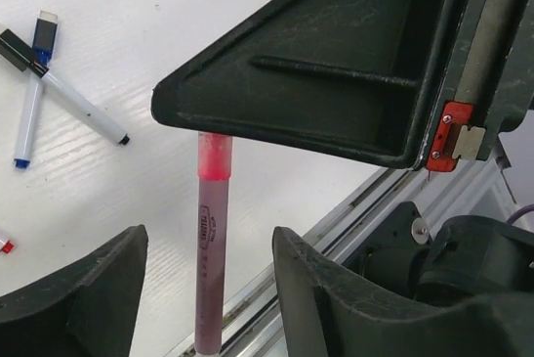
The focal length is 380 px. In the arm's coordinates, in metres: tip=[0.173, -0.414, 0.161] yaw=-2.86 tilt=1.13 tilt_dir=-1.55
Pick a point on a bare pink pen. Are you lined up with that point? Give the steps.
Bare pink pen: pixel (214, 147)
Going straight down, the gripper lands at: (209, 233)
Gap right in the picture ≈ -0.007 m
Gap up in the picture ≈ 0.028 m
Picture right, in the arm's axes = (cos(yaw), sin(yaw)) = (cos(-2.86), sin(-2.86)) = (-0.961, -0.278)
Picture up, in the arm's axes = (-sin(yaw), cos(yaw)) = (0.278, -0.961)
Move = gap right × picture right + gap up × picture up = -0.007 × (-0.961, -0.278) + 0.028 × (0.278, -0.961) = (0.015, -0.025) m
Goal = tip + move = (0.173, -0.414) + (0.015, -0.025) = (0.188, -0.439) m
Distance to move = √(0.015² + (-0.025)²) = 0.029 m
Lined up (within 0.02 m)? 0.029 ≥ 0.02, so no
